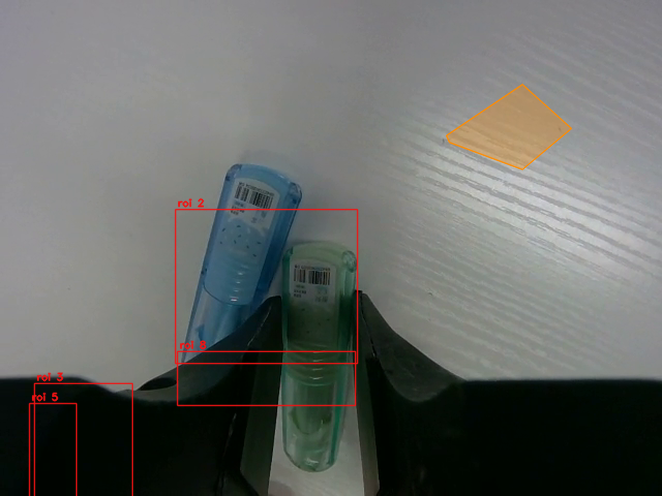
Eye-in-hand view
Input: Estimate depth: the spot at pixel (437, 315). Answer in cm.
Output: 14.6 cm.
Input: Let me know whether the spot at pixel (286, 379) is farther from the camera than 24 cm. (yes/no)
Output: No.
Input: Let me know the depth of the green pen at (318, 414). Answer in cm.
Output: 14.1 cm.
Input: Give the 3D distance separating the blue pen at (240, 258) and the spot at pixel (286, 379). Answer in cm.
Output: 4.5 cm.
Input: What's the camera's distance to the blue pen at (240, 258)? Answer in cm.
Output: 13.6 cm.
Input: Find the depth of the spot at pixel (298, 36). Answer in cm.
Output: 14.1 cm.
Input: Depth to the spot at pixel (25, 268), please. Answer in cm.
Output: 15.9 cm.
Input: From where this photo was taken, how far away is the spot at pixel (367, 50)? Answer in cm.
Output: 13.9 cm.
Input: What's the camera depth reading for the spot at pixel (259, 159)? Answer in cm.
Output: 14.6 cm.
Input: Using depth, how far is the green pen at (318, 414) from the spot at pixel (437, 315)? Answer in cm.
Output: 5.4 cm.
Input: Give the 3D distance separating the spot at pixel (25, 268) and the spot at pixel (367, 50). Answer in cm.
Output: 15.4 cm.
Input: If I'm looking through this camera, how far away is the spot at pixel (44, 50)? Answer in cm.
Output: 15.0 cm.
